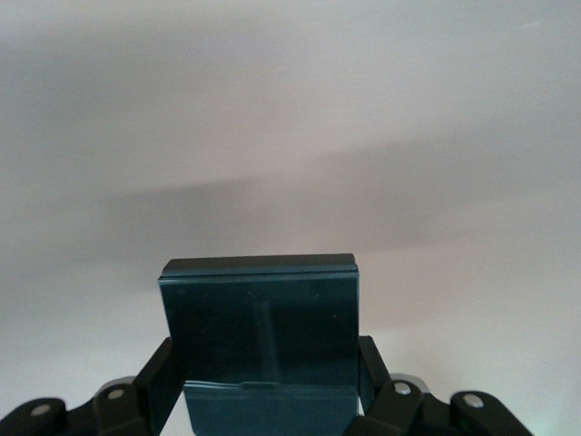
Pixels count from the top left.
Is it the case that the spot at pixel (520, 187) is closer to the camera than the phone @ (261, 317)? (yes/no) No.
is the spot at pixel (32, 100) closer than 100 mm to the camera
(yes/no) No.
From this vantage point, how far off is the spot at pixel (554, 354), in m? 0.391 m.
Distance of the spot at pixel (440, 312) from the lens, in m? 0.332 m.
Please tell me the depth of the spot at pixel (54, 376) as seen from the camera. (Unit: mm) 321 mm.
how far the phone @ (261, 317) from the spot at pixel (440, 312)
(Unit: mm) 264 mm.
